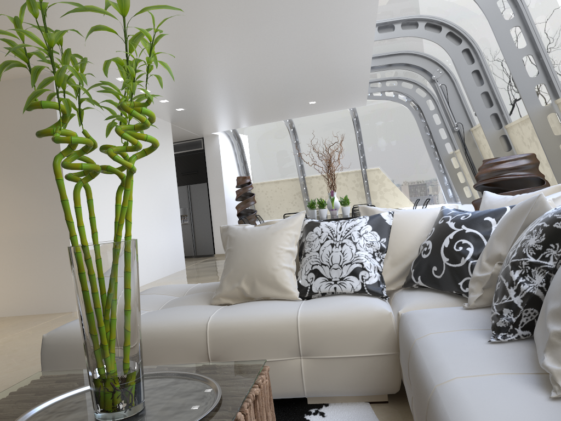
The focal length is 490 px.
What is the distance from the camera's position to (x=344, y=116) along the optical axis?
36.8 ft

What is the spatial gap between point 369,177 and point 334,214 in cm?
310

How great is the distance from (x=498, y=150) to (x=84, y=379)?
5664 mm

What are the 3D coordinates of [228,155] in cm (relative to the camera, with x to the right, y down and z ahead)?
(-129, -135, 1194)

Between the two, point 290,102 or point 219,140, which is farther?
point 219,140

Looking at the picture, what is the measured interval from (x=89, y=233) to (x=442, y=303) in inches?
204

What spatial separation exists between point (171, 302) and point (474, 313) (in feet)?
6.05

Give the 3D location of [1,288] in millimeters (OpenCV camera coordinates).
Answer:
(-3459, 969, 6032)

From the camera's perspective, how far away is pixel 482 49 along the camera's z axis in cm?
593

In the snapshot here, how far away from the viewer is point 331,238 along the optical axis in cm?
274

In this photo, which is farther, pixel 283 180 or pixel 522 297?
pixel 283 180

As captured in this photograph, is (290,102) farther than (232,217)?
No

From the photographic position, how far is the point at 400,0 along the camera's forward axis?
5.62m

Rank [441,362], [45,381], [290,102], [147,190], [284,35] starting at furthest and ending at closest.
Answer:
1. [290,102]
2. [147,190]
3. [284,35]
4. [45,381]
5. [441,362]

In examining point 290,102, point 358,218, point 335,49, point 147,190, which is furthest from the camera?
point 290,102

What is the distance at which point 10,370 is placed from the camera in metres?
3.59

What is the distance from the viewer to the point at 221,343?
2.39m

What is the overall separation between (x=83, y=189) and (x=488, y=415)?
19.9 feet

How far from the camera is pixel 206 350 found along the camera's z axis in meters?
2.41

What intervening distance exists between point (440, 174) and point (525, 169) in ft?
23.6

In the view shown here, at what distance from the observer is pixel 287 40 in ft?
18.3

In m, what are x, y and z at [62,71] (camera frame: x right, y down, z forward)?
(-0.57, -0.36, 1.28)

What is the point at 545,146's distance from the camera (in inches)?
180
